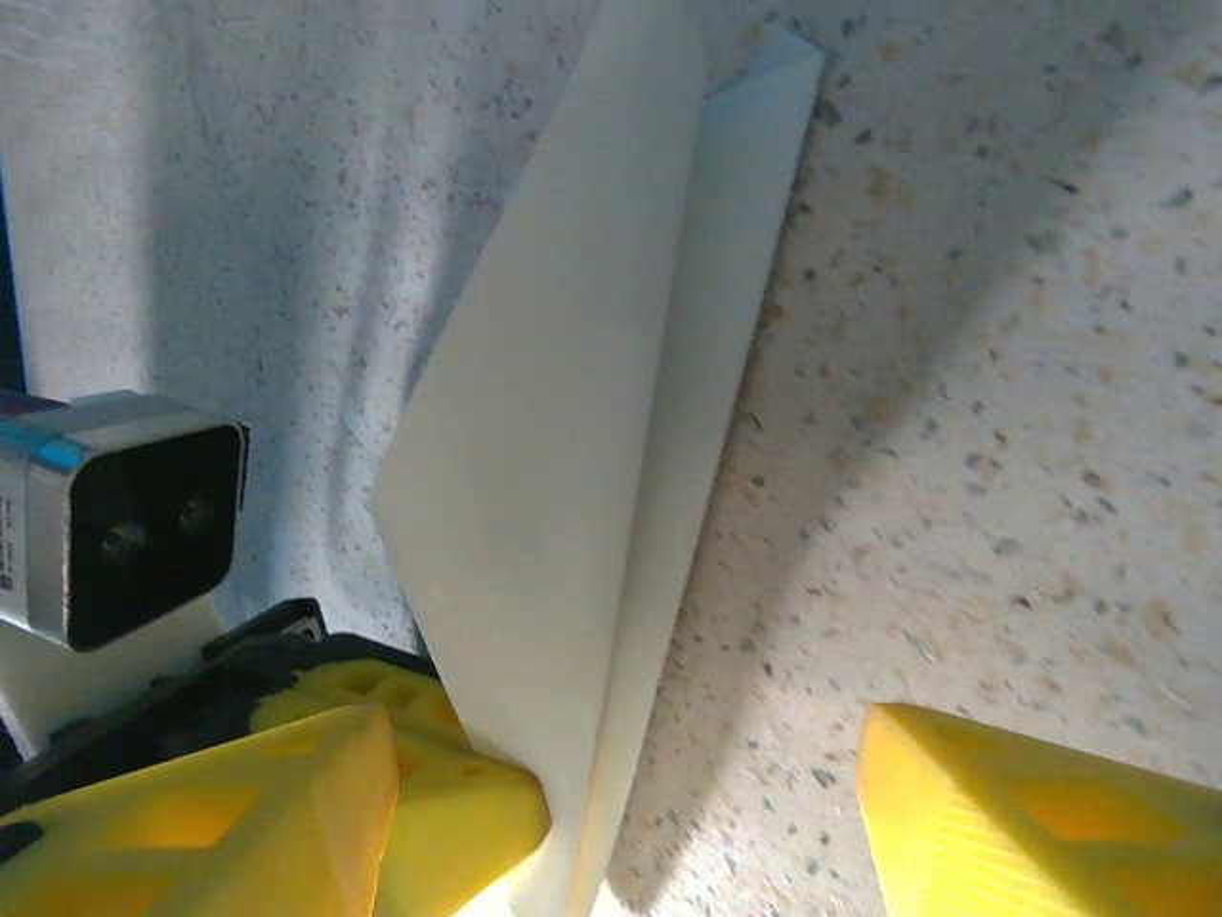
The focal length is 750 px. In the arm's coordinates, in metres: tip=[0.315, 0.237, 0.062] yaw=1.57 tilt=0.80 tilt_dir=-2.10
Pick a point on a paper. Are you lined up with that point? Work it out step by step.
Paper: pixel (554, 654)
Where the gripper would land if it went straight down: (820, 640)
Error right in the image: about -0.045 m
Error up in the image: about -0.007 m
Image right, in the arm's axes = (cos(yaw), sin(yaw)) = (cos(1.57), sin(1.57)) = (0.001, 1.000)
Image up, in the arm's axes = (-sin(yaw), cos(yaw)) = (-1.000, 0.001)
Move = error right * image right + error up * image up = -0.045 * (0.001, 1.000) + (-0.007) * (-1.000, 0.001) = (0.007, -0.045) m
Target = tip + move = (0.315, 0.237) + (0.007, -0.045) = (0.322, 0.192) m
Distance to move = sqrt(0.007^2 + (-0.045)^2) = 0.046 m
Lined up (within 0.02 m)? 0.046 >= 0.02, so no
